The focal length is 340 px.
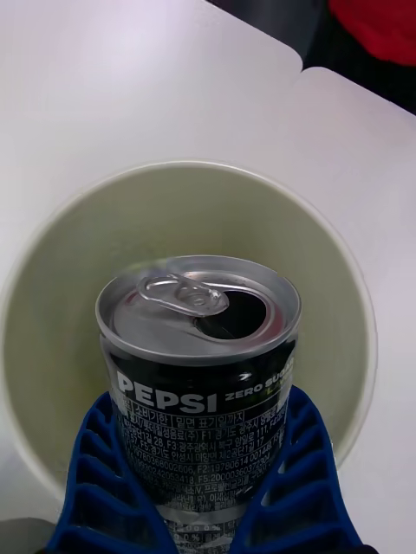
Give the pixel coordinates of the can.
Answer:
(202, 363)

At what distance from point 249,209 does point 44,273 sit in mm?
141

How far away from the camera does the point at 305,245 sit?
0.231m

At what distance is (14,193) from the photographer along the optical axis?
0.440 meters

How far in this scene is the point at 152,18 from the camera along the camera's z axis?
0.546 m

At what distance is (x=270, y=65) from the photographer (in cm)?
54.1

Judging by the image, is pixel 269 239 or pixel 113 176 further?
pixel 269 239

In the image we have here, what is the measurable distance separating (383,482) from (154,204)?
38.6 centimetres

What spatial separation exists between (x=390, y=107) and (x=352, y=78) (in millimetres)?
82

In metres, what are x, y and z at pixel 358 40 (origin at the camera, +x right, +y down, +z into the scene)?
(0.245, -0.387, 0.545)

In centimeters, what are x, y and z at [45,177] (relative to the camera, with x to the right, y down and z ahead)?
(-21.5, -13.6, 45.1)

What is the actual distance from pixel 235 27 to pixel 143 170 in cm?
50.1

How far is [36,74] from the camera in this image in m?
0.495

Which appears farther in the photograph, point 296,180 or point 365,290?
point 296,180

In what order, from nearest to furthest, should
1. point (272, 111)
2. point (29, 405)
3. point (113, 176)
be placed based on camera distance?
point (29, 405) → point (113, 176) → point (272, 111)

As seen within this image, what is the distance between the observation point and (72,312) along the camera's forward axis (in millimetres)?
254

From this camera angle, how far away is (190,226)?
0.275 metres

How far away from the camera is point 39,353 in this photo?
207mm
